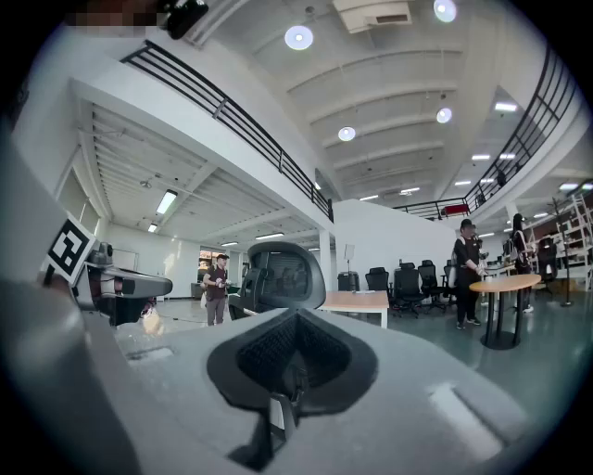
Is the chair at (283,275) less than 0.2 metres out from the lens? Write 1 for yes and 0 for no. 0
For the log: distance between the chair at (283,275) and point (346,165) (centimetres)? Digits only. 681.8
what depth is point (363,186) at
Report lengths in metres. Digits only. 7.202
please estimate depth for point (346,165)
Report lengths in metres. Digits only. 5.847
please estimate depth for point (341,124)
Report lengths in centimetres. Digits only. 405.2
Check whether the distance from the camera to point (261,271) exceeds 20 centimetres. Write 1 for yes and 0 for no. 1
